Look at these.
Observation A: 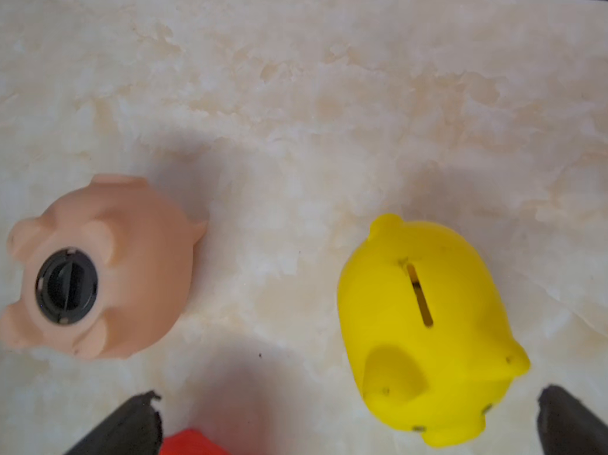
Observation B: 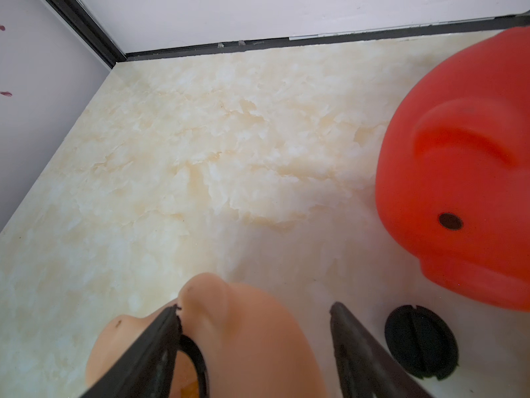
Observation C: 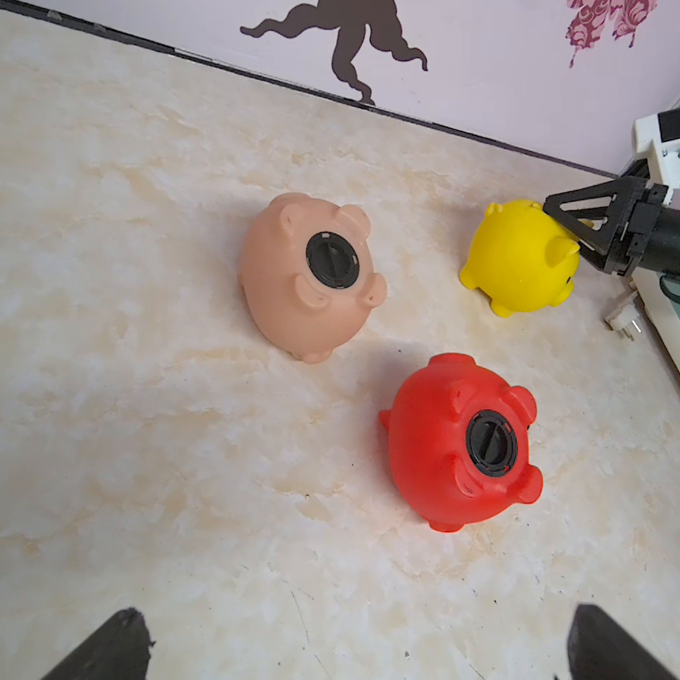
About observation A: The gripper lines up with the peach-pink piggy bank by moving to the left.
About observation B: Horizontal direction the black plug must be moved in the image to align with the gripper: left.
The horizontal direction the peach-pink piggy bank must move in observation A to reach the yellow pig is right.
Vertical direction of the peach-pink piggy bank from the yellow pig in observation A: up
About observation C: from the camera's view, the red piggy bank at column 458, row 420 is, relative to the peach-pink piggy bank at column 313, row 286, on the right.
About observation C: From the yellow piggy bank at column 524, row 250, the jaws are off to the left as seen in the photo.
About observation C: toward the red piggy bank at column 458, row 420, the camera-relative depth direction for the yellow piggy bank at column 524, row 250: closer
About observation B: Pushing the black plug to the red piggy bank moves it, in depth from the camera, closer
